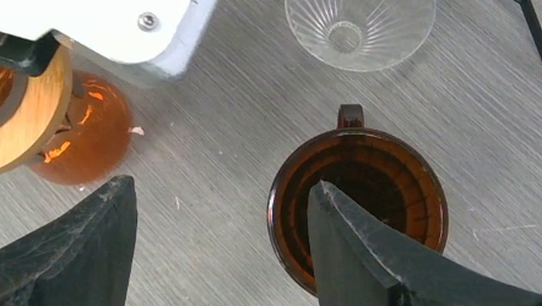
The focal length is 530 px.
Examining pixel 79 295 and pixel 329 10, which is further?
pixel 329 10

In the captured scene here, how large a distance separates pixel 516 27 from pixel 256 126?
21.6cm

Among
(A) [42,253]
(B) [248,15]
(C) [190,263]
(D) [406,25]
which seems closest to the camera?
(A) [42,253]

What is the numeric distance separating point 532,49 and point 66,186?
37.7cm

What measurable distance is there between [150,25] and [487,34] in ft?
1.12

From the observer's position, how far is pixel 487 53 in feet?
1.37

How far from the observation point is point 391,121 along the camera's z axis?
412 mm

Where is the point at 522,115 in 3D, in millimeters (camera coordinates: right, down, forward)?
(188, -29, 411)

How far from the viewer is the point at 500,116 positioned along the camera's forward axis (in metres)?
0.41

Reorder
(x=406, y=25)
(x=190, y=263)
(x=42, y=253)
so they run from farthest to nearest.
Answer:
1. (x=190, y=263)
2. (x=406, y=25)
3. (x=42, y=253)

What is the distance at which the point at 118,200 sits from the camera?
12.4cm

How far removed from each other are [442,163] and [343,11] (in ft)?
0.45

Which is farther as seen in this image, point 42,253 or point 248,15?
point 248,15

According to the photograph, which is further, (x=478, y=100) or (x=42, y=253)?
(x=478, y=100)

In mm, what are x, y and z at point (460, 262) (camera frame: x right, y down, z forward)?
(136, 79, 398)

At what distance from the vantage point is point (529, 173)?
0.41 m

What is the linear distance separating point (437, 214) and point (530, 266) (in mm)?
122

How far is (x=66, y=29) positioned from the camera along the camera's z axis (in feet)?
0.51

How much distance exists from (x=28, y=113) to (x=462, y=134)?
30.5 centimetres

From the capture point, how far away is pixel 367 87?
1.363 feet

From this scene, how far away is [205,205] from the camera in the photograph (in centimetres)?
40.5

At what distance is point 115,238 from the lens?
0.12 m

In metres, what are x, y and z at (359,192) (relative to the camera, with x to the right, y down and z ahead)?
(0.063, 0.028, 0.391)
